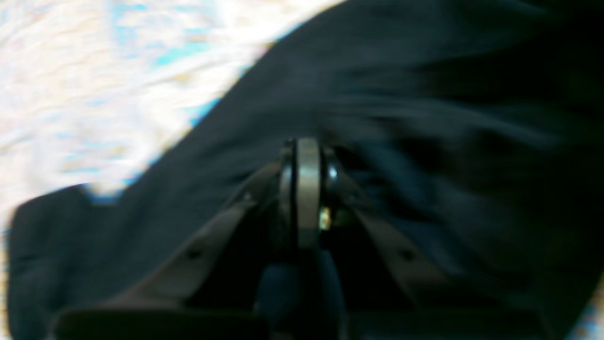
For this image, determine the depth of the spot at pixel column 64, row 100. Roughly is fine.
approx. 0.19 meters

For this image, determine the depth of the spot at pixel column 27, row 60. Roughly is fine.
approx. 0.20 meters

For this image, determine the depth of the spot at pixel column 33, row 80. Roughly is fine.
approx. 0.20 meters

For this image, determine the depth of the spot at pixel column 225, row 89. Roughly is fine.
approx. 0.17 meters

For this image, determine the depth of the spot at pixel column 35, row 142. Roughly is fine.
approx. 0.20 meters

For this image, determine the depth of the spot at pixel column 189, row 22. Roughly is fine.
approx. 0.17 meters

